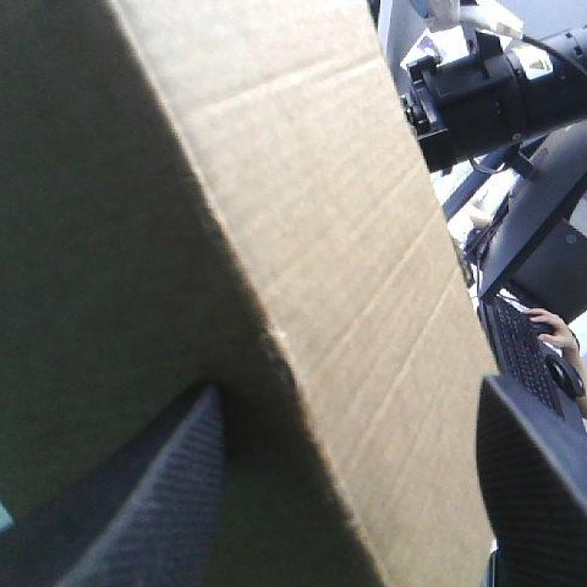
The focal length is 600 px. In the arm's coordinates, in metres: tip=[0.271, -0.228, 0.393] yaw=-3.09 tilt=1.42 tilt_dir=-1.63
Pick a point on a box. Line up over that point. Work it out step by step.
Box: pixel (199, 202)
Where the gripper would land: (341, 435)
Offset right in the image ≈ -0.047 m
Offset up in the image ≈ 0.009 m
Image right, in the arm's axes = (cos(yaw), sin(yaw)) = (cos(-3.09), sin(-3.09)) = (-0.999, -0.052)
Image up, in the arm's axes = (-sin(yaw), cos(yaw)) = (0.052, -0.999)
Move = offset right · image right + offset up · image up = -0.047 · (-0.999, -0.052) + 0.009 · (0.052, -0.999) = (0.047, -0.007) m
New position = tip + move = (0.271, -0.228) + (0.047, -0.007) = (0.318, -0.235) m
Length of the move = √(0.047² + (-0.007)²) = 0.048 m
Already lined up (within 0.02 m)? 0.048 ≥ 0.02, so no
